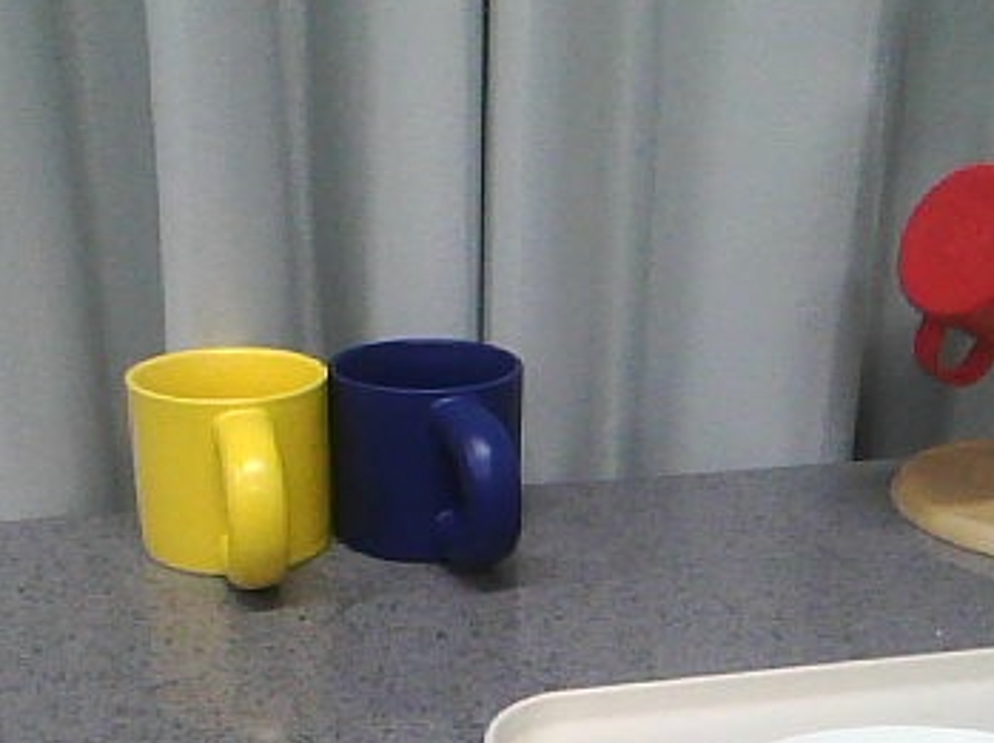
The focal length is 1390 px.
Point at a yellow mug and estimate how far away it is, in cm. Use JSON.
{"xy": [229, 419], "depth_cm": 57.9}
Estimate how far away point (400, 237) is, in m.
0.659
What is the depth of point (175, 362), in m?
0.644
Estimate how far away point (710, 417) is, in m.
0.727
